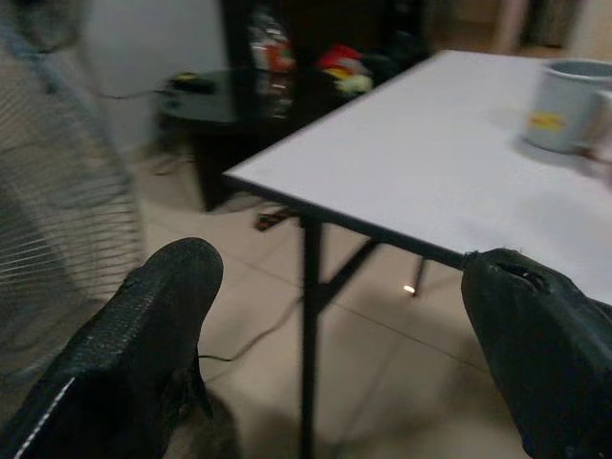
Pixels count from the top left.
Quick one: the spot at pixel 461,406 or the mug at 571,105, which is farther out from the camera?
The spot at pixel 461,406.

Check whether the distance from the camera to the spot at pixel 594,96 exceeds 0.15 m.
Yes.

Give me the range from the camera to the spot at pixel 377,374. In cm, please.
88.7 cm.

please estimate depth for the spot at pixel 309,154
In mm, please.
424 mm.

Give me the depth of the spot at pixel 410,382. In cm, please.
87.0 cm.

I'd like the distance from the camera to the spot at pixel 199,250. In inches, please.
3.6 in.

